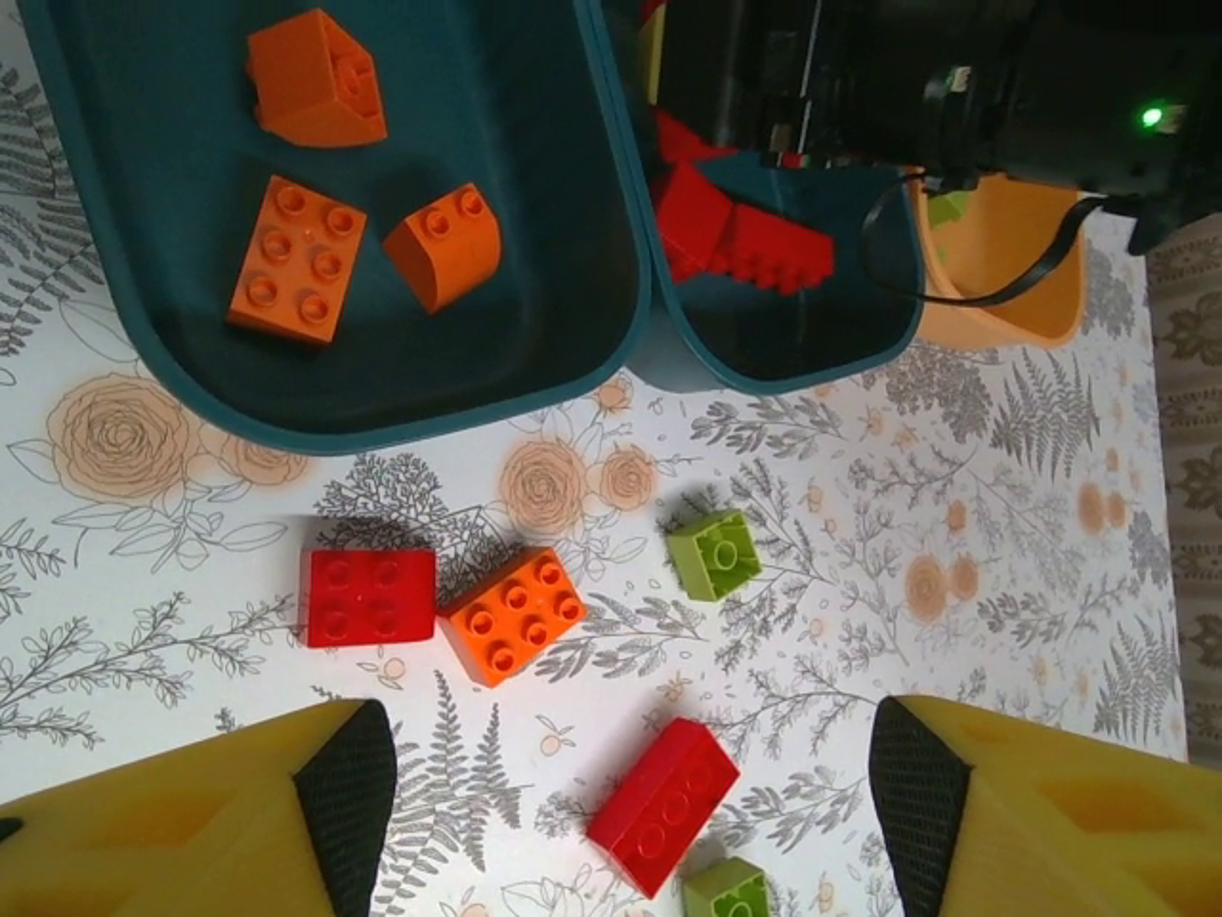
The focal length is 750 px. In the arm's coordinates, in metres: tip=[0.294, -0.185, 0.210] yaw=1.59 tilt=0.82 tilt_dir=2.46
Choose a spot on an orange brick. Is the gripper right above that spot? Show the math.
Orange brick: at (518, 616)
Where the gripper would land: (317, 637)
Error right in the image ≈ 0.070 m
Error up in the image ≈ 0.004 m
Image right, in the arm's axes = (cos(yaw), sin(yaw)) = (cos(1.59), sin(1.59)) = (-0.019, 1.000)
Image up, in the arm's axes = (-sin(yaw), cos(yaw)) = (-1.000, -0.019)
Move = error right × image right + error up × image up = 0.070 × (-0.019, 1.000) + 0.004 × (-1.000, -0.019) = (-0.005, 0.070) m
New position = tip + move = (0.294, -0.185) + (-0.005, 0.070) = (0.289, -0.115) m
Distance to move = √((-0.005)² + 0.070²) = 0.070 m
Lined up (within 0.02 m)? 0.070 ≥ 0.02, so no
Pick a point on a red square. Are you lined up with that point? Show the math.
Red square: at (367, 598)
Where the gripper would land: (317, 637)
Error right in the image ≈ 0.015 m
Error up in the image ≈ 0.012 m
Image right, in the arm's axes = (cos(yaw), sin(yaw)) = (cos(1.59), sin(1.59)) = (-0.019, 1.000)
Image up, in the arm's axes = (-sin(yaw), cos(yaw)) = (-1.000, -0.019)
Move = error right × image right + error up × image up = 0.015 × (-0.019, 1.000) + 0.012 × (-1.000, -0.019) = (-0.012, 0.015) m
New position = tip + move = (0.294, -0.185) + (-0.012, 0.015) = (0.282, -0.170) m
Distance to move = √((-0.012)² + 0.015²) = 0.019 m
Lined up (within 0.02 m)? 0.019 < 0.02, so yes
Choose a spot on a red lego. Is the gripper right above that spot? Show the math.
Red lego: at (663, 805)
Where the gripper would land: (317, 637)
Error right in the image ≈ 0.135 m
Error up in the image ≈ -0.075 m
Image right, in the arm's axes = (cos(yaw), sin(yaw)) = (cos(1.59), sin(1.59)) = (-0.019, 1.000)
Image up, in the arm's axes = (-sin(yaw), cos(yaw)) = (-1.000, -0.019)
Move = error right × image right + error up × image up = 0.135 × (-0.019, 1.000) + (-0.075) × (-1.000, -0.019) = (0.072, 0.136) m
New position = tip + move = (0.294, -0.185) + (0.072, 0.136) = (0.366, -0.049) m
Distance to move = √(0.072² + 0.136²) = 0.154 m
Lined up (within 0.02 m)? 0.154 ≥ 0.02, so no
